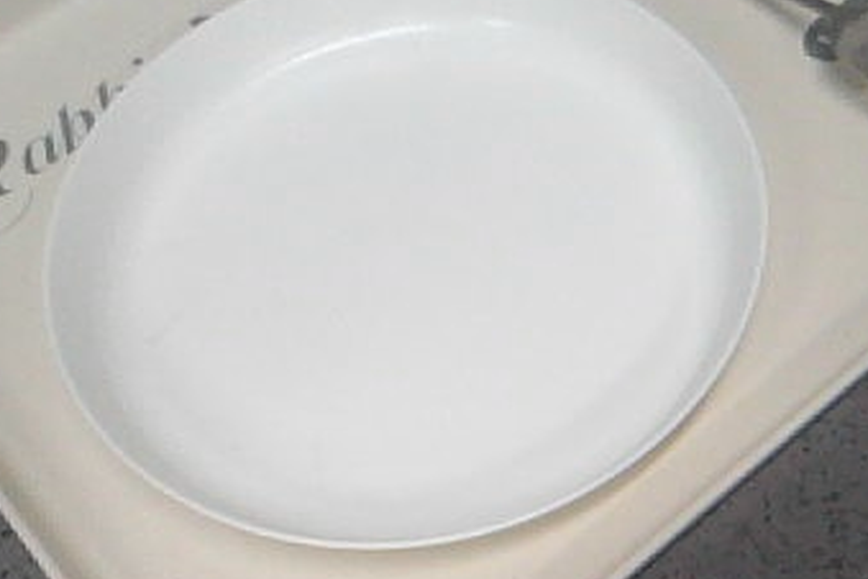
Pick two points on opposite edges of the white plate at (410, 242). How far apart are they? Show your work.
Real size ≈ 18.4 cm
Edges: (49, 252), (761, 252)
Apparent size = 761 - 49 = 712 px
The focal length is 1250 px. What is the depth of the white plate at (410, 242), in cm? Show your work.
Distance = focal length * real size / apparent size = 1250 * 18.4 / 712 = 32.3 cm
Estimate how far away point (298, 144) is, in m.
0.358
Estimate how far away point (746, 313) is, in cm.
30.5
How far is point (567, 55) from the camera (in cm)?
35.8
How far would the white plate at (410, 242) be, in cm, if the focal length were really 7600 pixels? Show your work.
Distance = focal length * real size / apparent size = 7600 * 18.4 / 712 = 196.4 cm
